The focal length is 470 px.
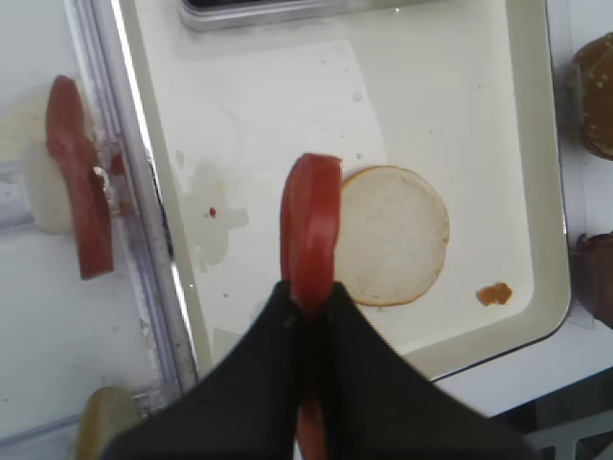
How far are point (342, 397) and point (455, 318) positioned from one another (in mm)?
278

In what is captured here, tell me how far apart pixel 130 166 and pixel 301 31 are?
123mm

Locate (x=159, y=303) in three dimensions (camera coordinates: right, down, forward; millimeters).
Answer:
(-83, 54, 263)

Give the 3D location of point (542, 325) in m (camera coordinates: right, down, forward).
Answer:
(0.163, 0.082, 0.328)

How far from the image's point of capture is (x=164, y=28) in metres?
0.251

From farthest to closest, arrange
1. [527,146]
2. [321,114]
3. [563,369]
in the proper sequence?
[563,369] → [527,146] → [321,114]

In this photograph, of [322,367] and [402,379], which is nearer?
[402,379]

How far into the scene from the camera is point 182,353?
26.9 cm

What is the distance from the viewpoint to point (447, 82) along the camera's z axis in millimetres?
305

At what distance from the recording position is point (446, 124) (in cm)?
30.8

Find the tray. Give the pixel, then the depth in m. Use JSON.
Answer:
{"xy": [517, 143], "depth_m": 0.327}

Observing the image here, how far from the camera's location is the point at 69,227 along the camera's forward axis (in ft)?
0.657

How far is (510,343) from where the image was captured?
316mm

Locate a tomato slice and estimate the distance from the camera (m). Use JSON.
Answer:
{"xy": [311, 234], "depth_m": 0.105}

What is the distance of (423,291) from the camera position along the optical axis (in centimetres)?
29.9

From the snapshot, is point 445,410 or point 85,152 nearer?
point 445,410

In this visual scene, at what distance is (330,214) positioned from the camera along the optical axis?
10.5 cm

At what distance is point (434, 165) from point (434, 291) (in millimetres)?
85

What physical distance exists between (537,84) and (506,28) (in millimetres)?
44
